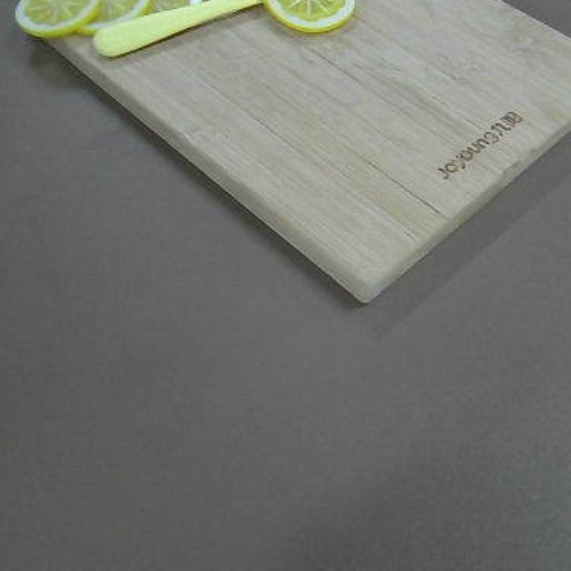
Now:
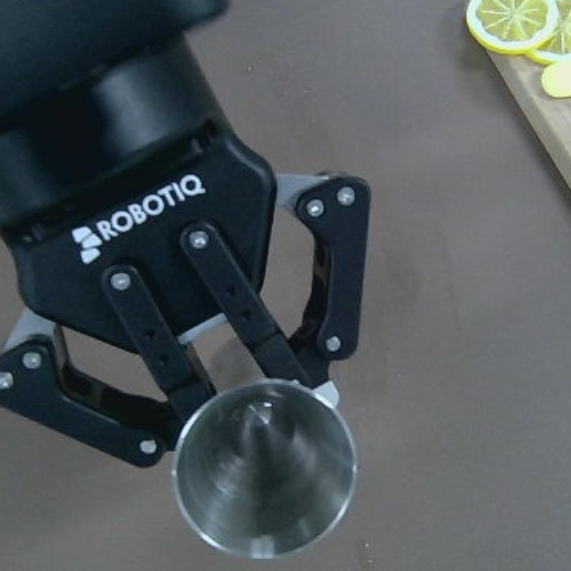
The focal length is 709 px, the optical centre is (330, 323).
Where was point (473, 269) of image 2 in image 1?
[64, 226]
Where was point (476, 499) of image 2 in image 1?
[97, 441]
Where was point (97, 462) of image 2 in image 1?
out of view
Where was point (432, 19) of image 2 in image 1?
out of view
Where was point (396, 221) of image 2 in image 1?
out of view
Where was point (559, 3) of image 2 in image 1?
out of view
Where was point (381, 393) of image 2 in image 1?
out of view
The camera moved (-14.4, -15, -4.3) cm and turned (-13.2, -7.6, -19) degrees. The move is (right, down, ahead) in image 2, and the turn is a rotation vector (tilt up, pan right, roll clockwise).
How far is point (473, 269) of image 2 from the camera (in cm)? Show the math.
Match in image 1: (64, 226)
Lens distortion: small
Corrected for the turn = (64, 226) rotated by (13.2, 7.6, 19) degrees = (225, -10)
Parallax in y = -10 - 269 = -279 px
Pixels from centre = -10 - 323 = -333 px
Depth = (focal length * move down - pixels from centre * move ahead) / parallax = (709 * (-15) - (-333) * (-4.3)) / (-279) = (-10635 - 1431.9) / (-279) = -12066.9 / (-279) = 43.3 cm
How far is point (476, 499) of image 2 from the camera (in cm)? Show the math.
Match in image 1: (97, 441)
Lens distortion: small
Corrected for the turn = (97, 441) rotated by (13.2, 7.6, 19) degrees = (198, 214)
Parallax in y = 214 - 499 = -285 px
Pixels from centre = 214 - 323 = -109 px
Depth = (focal length * move down - pixels from centre * move ahead) / parallax = (709 * (-15) - (-109) * (-4.3)) / (-285) = (-10635 - 468.7) / (-285) = -11103.7 / (-285) = 39.0 cm
